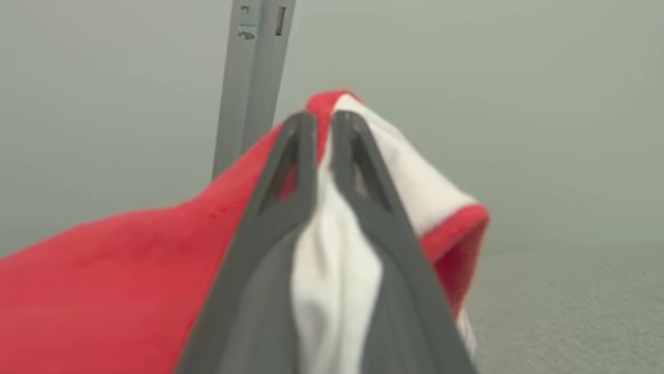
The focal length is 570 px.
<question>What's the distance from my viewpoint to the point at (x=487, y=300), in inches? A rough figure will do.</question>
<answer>Its depth is about 18in.</answer>
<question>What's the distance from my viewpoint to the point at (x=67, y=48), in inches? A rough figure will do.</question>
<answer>Its depth is about 20in.</answer>
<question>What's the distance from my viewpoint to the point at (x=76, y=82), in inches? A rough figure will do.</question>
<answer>Its depth is about 20in.</answer>
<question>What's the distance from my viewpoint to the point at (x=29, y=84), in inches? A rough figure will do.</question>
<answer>Its depth is about 20in.</answer>
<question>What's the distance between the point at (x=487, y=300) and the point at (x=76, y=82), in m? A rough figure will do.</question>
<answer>About 0.41m, straight-line.</answer>
